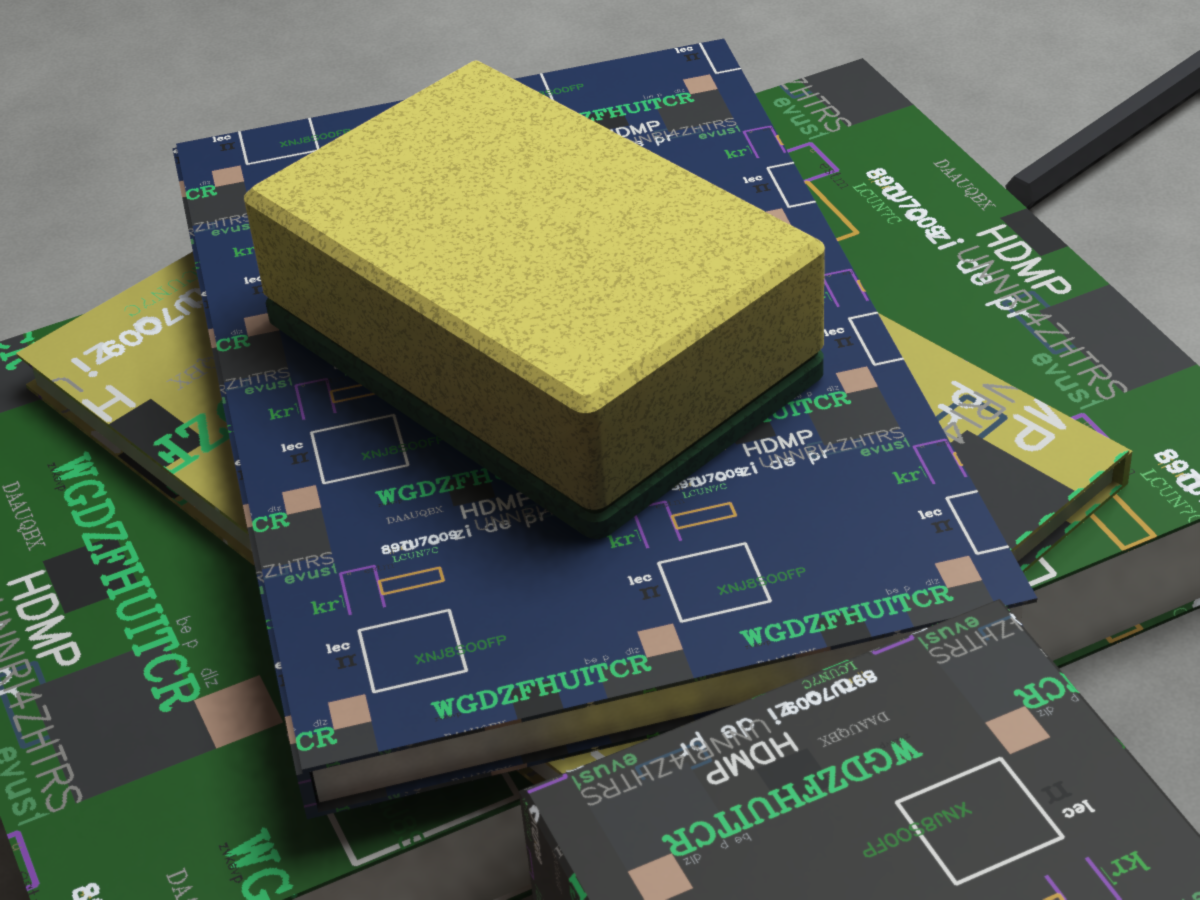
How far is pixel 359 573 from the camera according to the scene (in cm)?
38.5

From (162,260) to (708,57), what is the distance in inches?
5.45

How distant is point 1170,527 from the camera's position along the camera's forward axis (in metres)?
0.411

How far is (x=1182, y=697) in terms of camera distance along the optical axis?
415mm

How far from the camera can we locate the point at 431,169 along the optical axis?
1.366ft

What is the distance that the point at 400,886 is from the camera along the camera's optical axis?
37.6 cm

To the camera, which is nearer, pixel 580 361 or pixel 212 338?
pixel 580 361

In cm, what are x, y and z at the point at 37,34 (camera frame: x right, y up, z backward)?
(-15.2, 11.2, -61.1)

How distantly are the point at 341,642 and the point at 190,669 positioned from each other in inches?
1.61

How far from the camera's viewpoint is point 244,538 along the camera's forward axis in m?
0.419

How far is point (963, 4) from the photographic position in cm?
59.4

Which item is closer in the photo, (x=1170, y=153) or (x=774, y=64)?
(x=1170, y=153)

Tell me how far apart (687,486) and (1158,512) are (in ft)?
0.293

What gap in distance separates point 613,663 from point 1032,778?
100mm

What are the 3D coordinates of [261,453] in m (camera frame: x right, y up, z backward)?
(-0.061, -0.001, -0.409)

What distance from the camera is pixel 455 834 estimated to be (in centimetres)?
37.4

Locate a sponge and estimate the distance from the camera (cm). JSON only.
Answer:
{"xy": [541, 292], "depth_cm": 38.7}

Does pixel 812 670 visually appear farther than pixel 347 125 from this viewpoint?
No
